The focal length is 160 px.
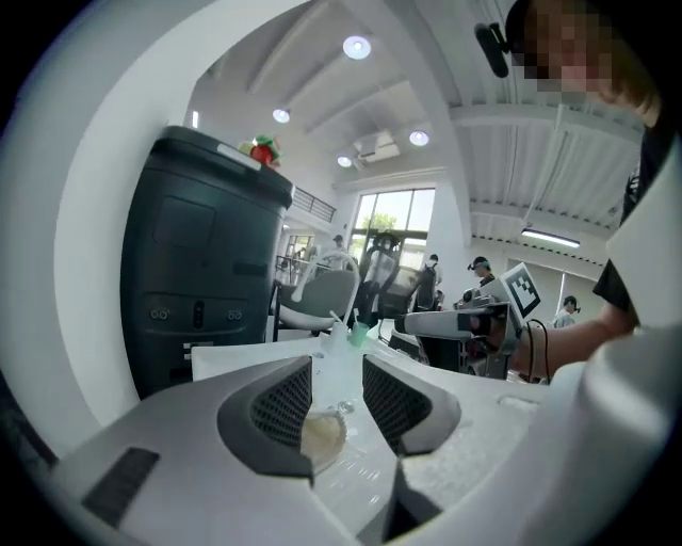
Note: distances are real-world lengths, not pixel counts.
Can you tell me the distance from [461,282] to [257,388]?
16.735 ft

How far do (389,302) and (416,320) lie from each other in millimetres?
1668

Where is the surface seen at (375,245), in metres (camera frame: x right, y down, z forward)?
(0.284, -0.223, 1.240)

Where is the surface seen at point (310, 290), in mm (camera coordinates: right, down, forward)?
(-142, 81, 782)

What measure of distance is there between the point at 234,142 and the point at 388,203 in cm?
619.5

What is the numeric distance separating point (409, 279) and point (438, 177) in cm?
488.0

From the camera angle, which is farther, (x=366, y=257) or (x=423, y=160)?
(x=423, y=160)

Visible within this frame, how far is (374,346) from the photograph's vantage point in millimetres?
713

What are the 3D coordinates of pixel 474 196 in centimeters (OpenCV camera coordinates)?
(249.1, -142.8, 228.9)

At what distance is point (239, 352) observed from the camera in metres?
0.371

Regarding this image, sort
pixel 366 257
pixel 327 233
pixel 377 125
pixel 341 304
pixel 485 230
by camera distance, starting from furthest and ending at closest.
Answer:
pixel 327 233, pixel 377 125, pixel 485 230, pixel 366 257, pixel 341 304

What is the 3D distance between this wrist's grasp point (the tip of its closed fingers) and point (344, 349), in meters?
0.584

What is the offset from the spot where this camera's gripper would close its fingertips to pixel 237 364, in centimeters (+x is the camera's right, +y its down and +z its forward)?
(-26.4, 17.3, 22.4)

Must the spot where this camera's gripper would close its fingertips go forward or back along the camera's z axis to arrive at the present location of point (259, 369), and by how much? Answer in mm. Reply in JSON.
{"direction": "back", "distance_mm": 31}

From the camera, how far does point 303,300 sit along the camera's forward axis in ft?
2.604

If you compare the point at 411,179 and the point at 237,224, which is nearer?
the point at 237,224

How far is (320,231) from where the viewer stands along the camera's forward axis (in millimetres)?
7308

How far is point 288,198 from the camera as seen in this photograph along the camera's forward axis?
1.789 feet

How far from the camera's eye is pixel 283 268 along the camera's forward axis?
21.136 ft

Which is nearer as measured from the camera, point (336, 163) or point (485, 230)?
point (485, 230)

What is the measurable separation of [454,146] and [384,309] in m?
2.036

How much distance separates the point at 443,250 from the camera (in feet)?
14.063

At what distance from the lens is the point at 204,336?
402 mm

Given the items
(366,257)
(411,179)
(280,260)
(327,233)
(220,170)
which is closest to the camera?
(220,170)

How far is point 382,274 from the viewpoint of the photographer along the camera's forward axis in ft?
4.600

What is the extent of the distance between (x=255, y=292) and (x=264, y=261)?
0.380 feet

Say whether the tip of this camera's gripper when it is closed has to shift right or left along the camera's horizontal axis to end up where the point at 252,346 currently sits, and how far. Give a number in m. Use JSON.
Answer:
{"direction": "left", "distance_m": 0.262}
